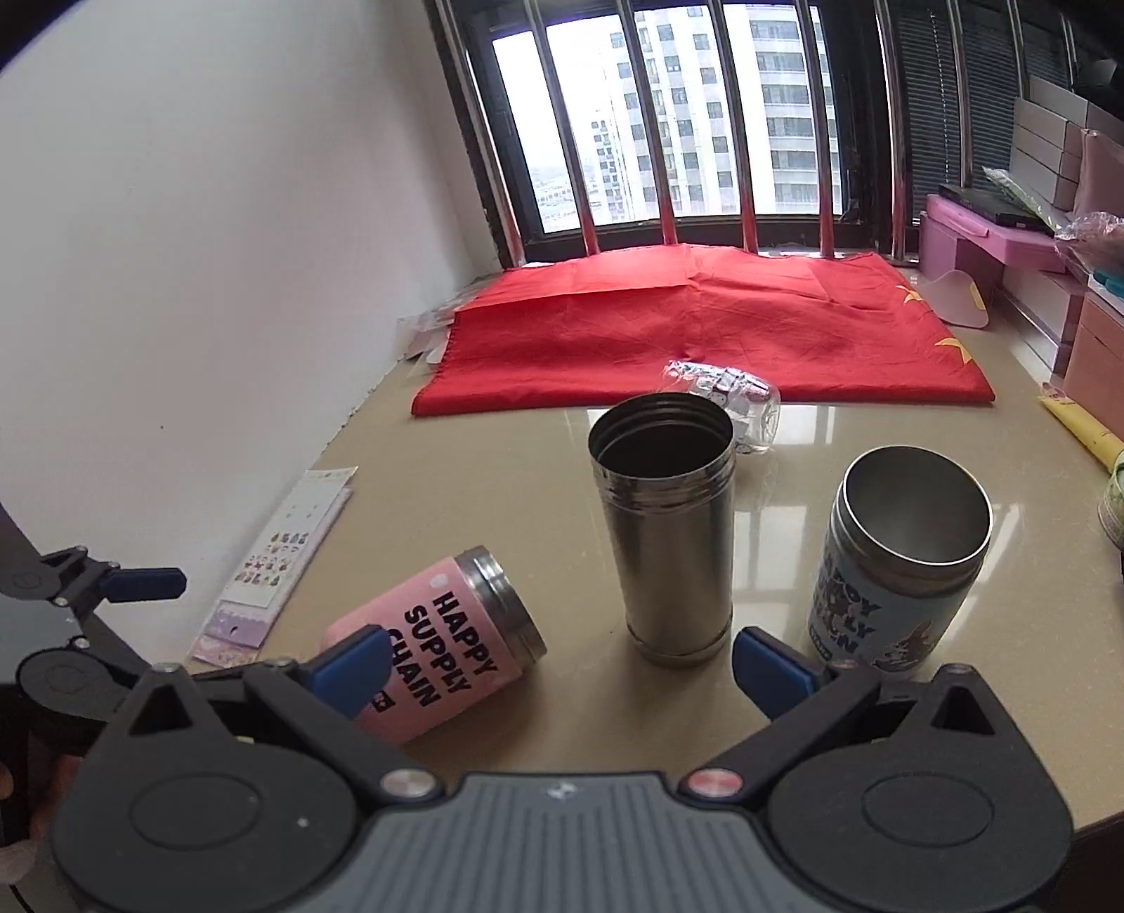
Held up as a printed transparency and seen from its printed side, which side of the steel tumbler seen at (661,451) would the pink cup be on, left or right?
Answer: Left.
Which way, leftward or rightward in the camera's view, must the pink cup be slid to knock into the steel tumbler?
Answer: Rightward.
